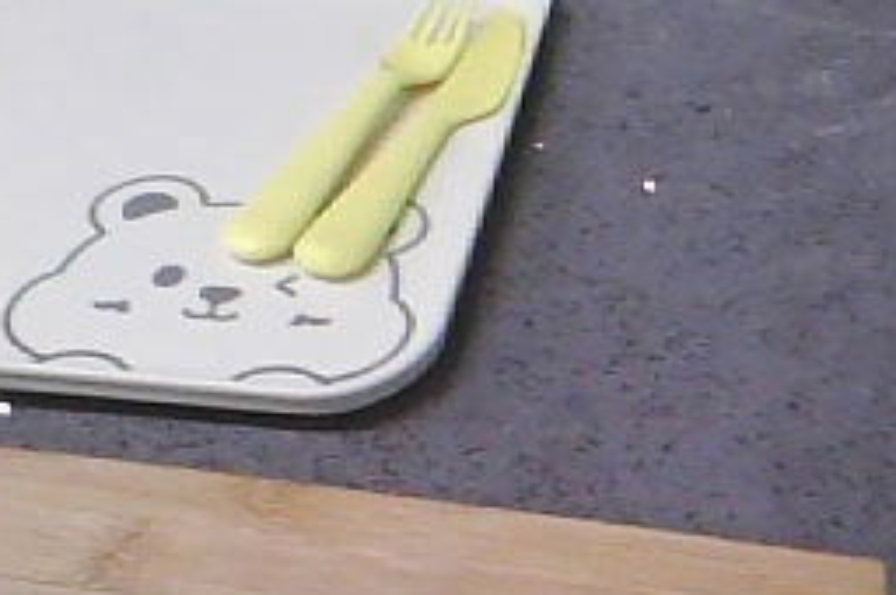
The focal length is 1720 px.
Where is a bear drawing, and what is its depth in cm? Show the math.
Position in the image: (155, 302)
Endpoints: (57, 262), (407, 307)
Apparent span = √((407 − 57)² + (307 − 262)²) = 353 px
True span ≈ 10.5 cm
Distance = focal length × true span ÷ apparent span = 1720 × 10.5 ÷ 353 = 51.2 cm
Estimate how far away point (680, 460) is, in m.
0.44
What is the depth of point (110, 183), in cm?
53.9
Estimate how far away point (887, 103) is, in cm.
58.7
